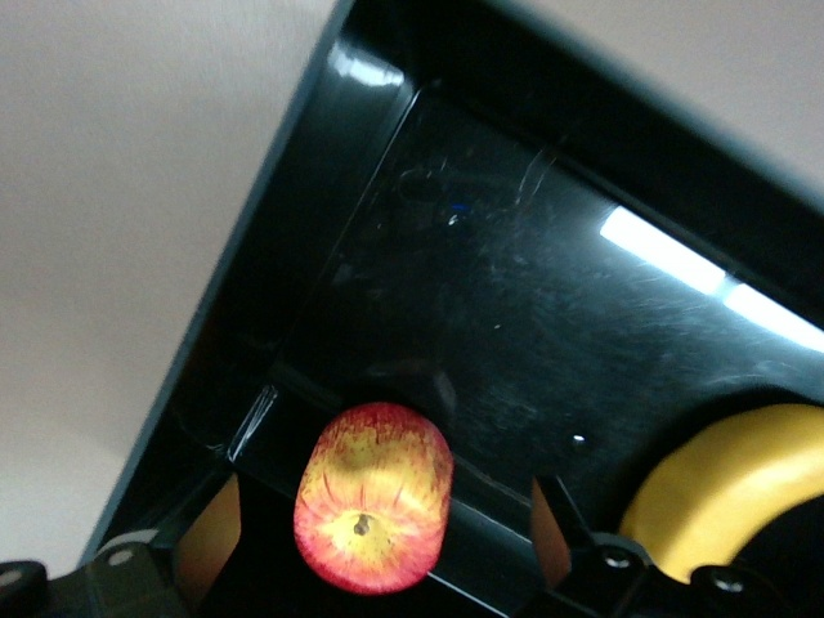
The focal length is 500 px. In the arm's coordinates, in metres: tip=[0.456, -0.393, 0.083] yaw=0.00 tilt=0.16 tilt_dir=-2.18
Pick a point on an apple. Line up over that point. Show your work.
Apple: pixel (374, 497)
Spot straight below the gripper: (399, 444)
Gap right in the image ~ -0.009 m
Gap up in the image ~ -0.015 m
Image right, in the arm's axes = (cos(yaw), sin(yaw)) = (cos(0.00), sin(0.00)) = (1.000, 0.000)
Image up, in the arm's axes = (-sin(yaw), cos(yaw)) = (0.000, 1.000)
Move = gap right * image right + gap up * image up = -0.009 * (1.000, 0.000) + (-0.015) * (0.000, 1.000) = (-0.009, -0.015) m
New position = tip + move = (0.456, -0.393) + (-0.009, -0.015) = (0.447, -0.408) m
Distance to move = sqrt((-0.009)**2 + (-0.015)**2) = 0.017 m
Lined up to begin with (within 0.02 m)? 0.017 < 0.02, so yes
